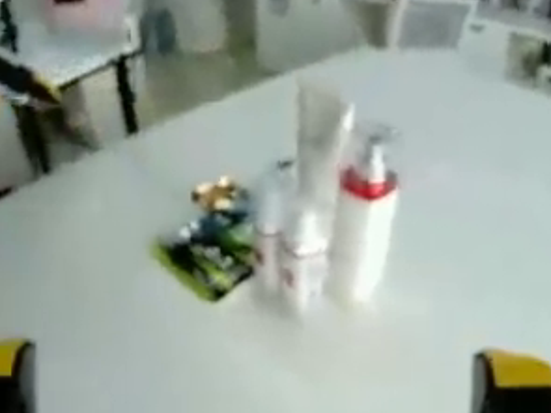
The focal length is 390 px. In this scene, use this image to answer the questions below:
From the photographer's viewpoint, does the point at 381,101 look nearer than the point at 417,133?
No

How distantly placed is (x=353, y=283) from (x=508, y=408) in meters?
0.277

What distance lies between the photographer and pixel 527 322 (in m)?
0.321

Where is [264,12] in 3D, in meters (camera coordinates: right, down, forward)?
(-0.069, -1.505, 2.825)

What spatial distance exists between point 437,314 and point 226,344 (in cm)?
19.5

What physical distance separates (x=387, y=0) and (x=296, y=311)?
2.527 metres

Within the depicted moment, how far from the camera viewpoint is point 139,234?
0.448m

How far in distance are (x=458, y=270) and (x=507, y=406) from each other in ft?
1.137

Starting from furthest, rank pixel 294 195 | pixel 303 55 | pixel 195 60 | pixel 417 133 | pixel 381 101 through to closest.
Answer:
pixel 195 60
pixel 303 55
pixel 381 101
pixel 417 133
pixel 294 195

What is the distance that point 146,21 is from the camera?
3693mm

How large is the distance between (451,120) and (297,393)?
603 millimetres

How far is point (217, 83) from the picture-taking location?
3127 mm

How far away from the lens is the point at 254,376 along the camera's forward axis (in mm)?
302

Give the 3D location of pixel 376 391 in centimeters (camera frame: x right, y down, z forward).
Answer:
(8.2, 14.8, 28.5)

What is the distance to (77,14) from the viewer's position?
708mm

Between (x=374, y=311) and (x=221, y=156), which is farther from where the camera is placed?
(x=221, y=156)

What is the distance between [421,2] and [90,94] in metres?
1.699

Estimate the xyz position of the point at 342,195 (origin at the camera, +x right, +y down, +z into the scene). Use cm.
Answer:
(5.3, -0.8, 31.1)

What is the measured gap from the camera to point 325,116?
0.985 ft

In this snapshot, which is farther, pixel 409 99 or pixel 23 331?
pixel 409 99

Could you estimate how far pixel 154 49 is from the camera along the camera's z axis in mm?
3861

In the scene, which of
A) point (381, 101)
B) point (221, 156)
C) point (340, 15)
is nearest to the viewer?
point (221, 156)

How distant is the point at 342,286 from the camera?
1.173 ft
